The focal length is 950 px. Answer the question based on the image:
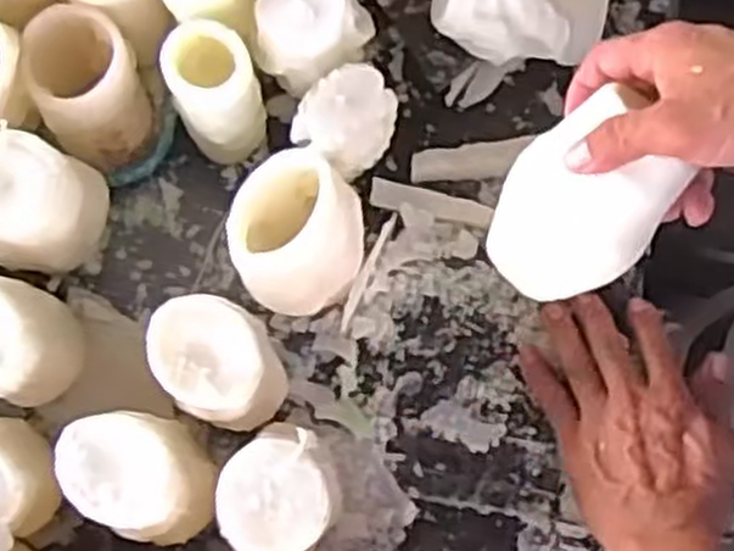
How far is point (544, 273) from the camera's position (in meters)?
0.543

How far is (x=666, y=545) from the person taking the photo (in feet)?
1.620

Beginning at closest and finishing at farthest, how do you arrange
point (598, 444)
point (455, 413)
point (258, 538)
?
point (258, 538) < point (598, 444) < point (455, 413)

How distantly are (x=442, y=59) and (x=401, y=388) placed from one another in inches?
8.62

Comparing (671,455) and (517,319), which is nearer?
(671,455)

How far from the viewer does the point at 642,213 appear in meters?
0.507

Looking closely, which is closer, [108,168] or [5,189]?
[5,189]

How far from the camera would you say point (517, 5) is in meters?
0.601

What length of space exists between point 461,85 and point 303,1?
0.439 ft

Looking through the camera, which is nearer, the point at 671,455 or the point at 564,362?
the point at 671,455

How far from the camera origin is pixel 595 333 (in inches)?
23.59

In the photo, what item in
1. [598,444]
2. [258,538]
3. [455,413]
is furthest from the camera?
[455,413]

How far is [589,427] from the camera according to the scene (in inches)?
22.10

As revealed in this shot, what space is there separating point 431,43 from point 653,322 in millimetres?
232

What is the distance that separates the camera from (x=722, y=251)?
100.3 centimetres

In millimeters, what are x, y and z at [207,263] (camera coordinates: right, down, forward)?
(-108, -8, 635)

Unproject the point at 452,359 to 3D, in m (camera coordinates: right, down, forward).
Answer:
(0.055, 0.054, 0.617)

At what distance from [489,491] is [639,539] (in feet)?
0.363

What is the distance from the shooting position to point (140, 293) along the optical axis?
2.059 ft

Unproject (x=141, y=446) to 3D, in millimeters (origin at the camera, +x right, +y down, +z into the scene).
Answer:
(-122, 93, 507)

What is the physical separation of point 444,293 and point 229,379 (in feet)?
0.576

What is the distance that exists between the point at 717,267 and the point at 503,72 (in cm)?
46.4

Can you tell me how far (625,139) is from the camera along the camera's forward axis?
47.6 centimetres
